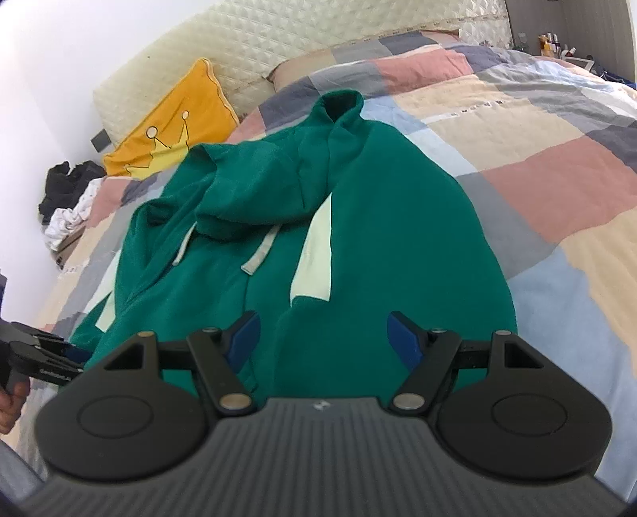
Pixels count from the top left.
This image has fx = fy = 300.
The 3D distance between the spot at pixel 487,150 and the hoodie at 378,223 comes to 269 mm.
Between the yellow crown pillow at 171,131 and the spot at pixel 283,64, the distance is 456 mm.
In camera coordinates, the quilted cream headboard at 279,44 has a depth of 872 mm.
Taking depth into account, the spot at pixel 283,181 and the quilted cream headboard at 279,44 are 859 mm apart.
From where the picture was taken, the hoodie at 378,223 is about 258 mm away.
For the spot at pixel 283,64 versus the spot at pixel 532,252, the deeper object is the spot at pixel 283,64.
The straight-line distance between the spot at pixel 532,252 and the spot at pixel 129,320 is 405 mm.
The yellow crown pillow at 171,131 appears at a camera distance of 886 mm.
